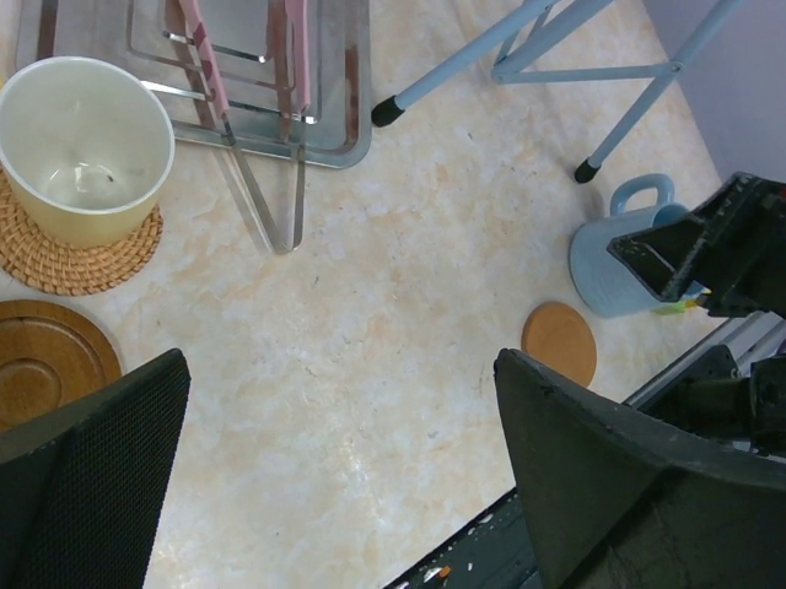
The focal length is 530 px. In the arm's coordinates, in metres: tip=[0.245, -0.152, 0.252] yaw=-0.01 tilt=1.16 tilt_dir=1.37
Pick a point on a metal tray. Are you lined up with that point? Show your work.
Metal tray: at (340, 74)
Spot straight below the gripper: (199, 402)
Offset right in the image: about 0.099 m
Offset up in the image: about 0.280 m
Image right, in the arm's axes = (cos(yaw), sin(yaw)) = (cos(-0.01), sin(-0.01)) = (1.000, -0.010)
Image up, in the arm's axes = (-sin(yaw), cos(yaw)) = (0.010, 1.000)
Move = offset right * image right + offset up * image up = 0.099 * (1.000, -0.010) + 0.280 * (0.010, 1.000) = (0.102, 0.279) m
Target = tip + move = (0.245, -0.152) + (0.102, 0.279) = (0.347, 0.127) m
Distance to move = sqrt(0.102^2 + 0.279^2) = 0.297 m
Lined up (within 0.02 m)? 0.297 >= 0.02, so no
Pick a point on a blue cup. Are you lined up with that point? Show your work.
Blue cup: at (599, 266)
Spot straight below the gripper: (199, 402)
Offset right in the image: about 0.364 m
Offset up in the image: about 0.135 m
Image right, in the arm's axes = (cos(yaw), sin(yaw)) = (cos(-0.01), sin(-0.01)) = (1.000, -0.010)
Image up, in the arm's axes = (-sin(yaw), cos(yaw)) = (0.010, 1.000)
Move = offset right * image right + offset up * image up = 0.364 * (1.000, -0.010) + 0.135 * (0.010, 1.000) = (0.365, 0.131) m
Target = tip + move = (0.245, -0.152) + (0.365, 0.131) = (0.610, -0.021) m
Distance to move = sqrt(0.365^2 + 0.131^2) = 0.388 m
Lined up (within 0.02 m)? 0.388 >= 0.02, so no
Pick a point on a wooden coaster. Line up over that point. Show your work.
Wooden coaster: at (15, 374)
Spot straight below the gripper: (199, 402)
Offset right in the image: about -0.110 m
Offset up in the image: about 0.013 m
Image right, in the arm's axes = (cos(yaw), sin(yaw)) = (cos(-0.01), sin(-0.01)) = (1.000, -0.010)
Image up, in the arm's axes = (-sin(yaw), cos(yaw)) = (0.010, 1.000)
Move = offset right * image right + offset up * image up = -0.110 * (1.000, -0.010) + 0.013 * (0.010, 1.000) = (-0.110, 0.014) m
Target = tip + move = (0.245, -0.152) + (-0.110, 0.014) = (0.135, -0.138) m
Distance to move = sqrt((-0.110)^2 + 0.014^2) = 0.111 m
Lined up already (within 0.02 m)? 0.111 >= 0.02, so no
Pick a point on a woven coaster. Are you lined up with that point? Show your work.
Woven coaster: at (80, 271)
Spot straight below the gripper: (199, 402)
Offset right in the image: about -0.082 m
Offset up in the image: about 0.080 m
Image right, in the arm's axes = (cos(yaw), sin(yaw)) = (cos(-0.01), sin(-0.01)) = (1.000, -0.010)
Image up, in the arm's axes = (-sin(yaw), cos(yaw)) = (0.010, 1.000)
Move = offset right * image right + offset up * image up = -0.082 * (1.000, -0.010) + 0.080 * (0.010, 1.000) = (-0.081, 0.081) m
Target = tip + move = (0.245, -0.152) + (-0.081, 0.081) = (0.164, -0.071) m
Distance to move = sqrt((-0.081)^2 + 0.081^2) = 0.115 m
Lined up (within 0.02 m)? 0.115 >= 0.02, so no
